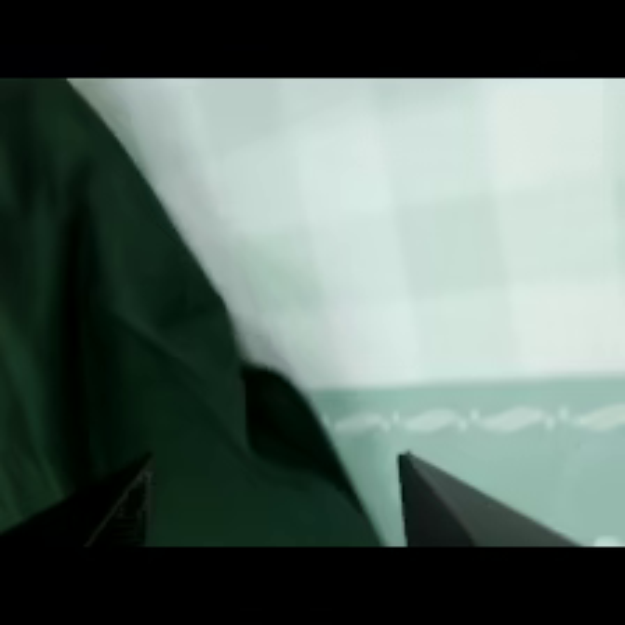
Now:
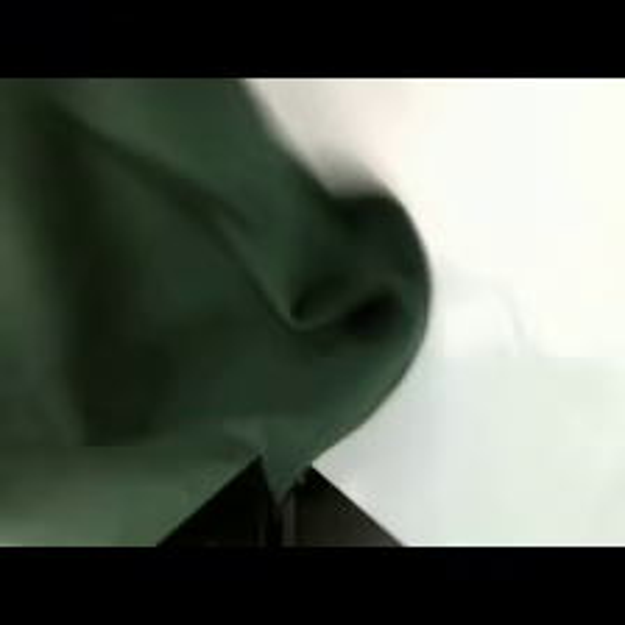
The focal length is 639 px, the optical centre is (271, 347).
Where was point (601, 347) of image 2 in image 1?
[449, 451]
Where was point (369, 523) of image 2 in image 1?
on the gripper
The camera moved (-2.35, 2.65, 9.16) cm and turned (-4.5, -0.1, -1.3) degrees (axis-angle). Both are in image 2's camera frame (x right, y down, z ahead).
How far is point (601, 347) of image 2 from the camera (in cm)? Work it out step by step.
In image 1: (449, 451)
Lens distortion: small
With the camera's turn undone = (449, 451) rotated by (4.5, 0.1, 1.3) degrees = (447, 404)
Disparity in x = 447 - 601 = -154 px
Pixels from centre = 447 - 271 = 176 px
Depth = (focal length · move right - pixels from centre · move ahead) / disparity = (639 · (-2.35) - 176 · 9.16) / (-154) = (-1501.65 - 1612.16) / (-154) = -3113.81 / (-154) = 20.2 cm
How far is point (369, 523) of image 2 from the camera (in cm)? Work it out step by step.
In image 1: it moves with the camera, so can't triangulate
Depth by eye ≈ 14.3 cm
